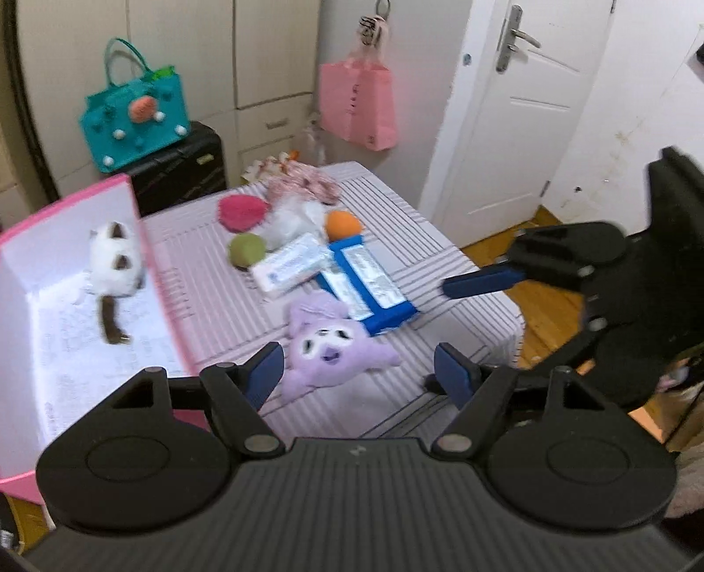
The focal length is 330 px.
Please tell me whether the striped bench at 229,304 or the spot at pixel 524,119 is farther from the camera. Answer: I'd go with the spot at pixel 524,119.
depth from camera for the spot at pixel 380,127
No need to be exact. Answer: That's 92 cm.
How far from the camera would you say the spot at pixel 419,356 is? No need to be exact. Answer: The spot at pixel 419,356 sits about 32 cm away.
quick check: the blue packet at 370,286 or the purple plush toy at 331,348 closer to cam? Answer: The closer one is the purple plush toy.
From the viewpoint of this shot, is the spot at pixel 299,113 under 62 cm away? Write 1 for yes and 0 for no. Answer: 0
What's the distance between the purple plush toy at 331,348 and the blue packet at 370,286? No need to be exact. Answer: ~10 cm
